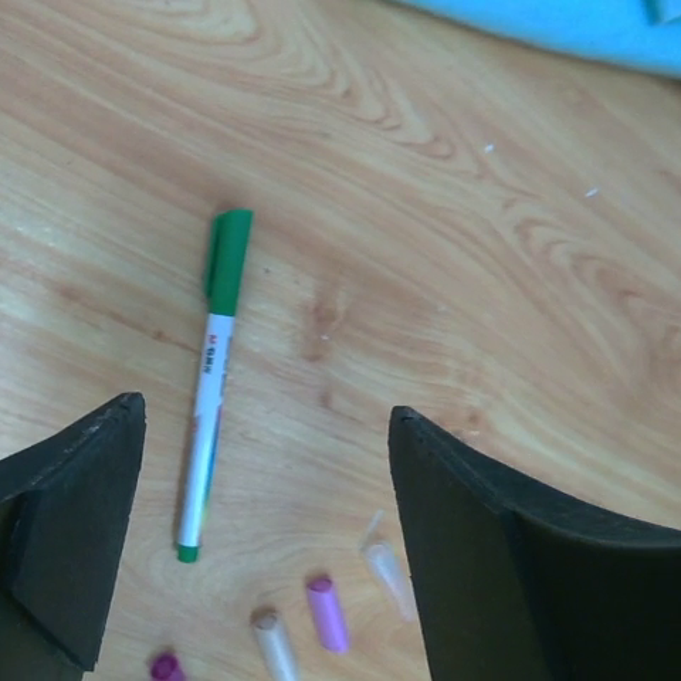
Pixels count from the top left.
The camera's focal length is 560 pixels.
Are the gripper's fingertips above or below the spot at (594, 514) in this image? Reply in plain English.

The gripper's fingertips appear above the spot at (594, 514) in the image.

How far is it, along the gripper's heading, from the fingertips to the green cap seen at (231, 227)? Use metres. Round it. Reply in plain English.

I'd say 0.09 m.

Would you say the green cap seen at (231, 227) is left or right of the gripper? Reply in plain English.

Left, judging by the image.

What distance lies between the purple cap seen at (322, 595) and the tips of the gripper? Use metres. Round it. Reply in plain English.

0.13 m in a straight line.

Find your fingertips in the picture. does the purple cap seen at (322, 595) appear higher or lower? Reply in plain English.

The purple cap seen at (322, 595) is lower in the picture.

